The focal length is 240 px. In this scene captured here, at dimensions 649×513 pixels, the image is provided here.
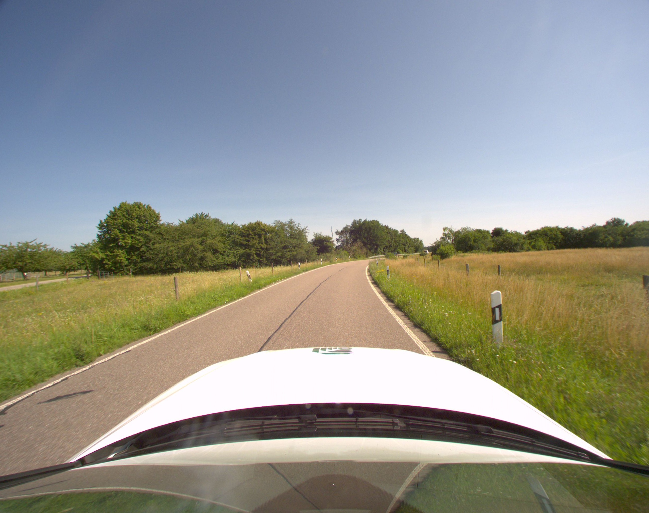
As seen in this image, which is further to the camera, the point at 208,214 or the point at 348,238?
the point at 348,238

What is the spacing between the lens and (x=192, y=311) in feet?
23.8

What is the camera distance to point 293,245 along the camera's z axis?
1982 inches

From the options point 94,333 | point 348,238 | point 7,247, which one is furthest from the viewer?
point 348,238

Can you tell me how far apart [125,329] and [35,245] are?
5379 centimetres

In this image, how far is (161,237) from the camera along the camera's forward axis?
132ft

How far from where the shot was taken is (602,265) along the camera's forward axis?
2096 cm

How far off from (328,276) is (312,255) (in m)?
35.9

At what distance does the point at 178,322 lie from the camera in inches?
254

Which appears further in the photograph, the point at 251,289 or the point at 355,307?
the point at 251,289

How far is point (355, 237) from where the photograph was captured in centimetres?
7698

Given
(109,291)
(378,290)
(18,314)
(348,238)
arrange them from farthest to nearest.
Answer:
(348,238), (109,291), (18,314), (378,290)

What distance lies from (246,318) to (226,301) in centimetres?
336

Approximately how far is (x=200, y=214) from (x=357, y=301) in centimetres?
4902

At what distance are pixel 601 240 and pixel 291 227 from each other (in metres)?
90.6

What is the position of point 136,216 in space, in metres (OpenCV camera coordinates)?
(-31.60, -6.20, 39.74)

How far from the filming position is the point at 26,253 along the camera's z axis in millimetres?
35385

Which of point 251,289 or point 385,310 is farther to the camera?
point 251,289

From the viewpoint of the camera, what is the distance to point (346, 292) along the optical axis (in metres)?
9.99

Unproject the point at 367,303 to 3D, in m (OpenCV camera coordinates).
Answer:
(1.22, 1.53, 7.75)

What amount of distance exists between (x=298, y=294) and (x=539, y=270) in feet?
69.8

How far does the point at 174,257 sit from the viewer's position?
39.2 metres

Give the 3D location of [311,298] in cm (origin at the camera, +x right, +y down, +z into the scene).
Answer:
(-63, 156, 894)
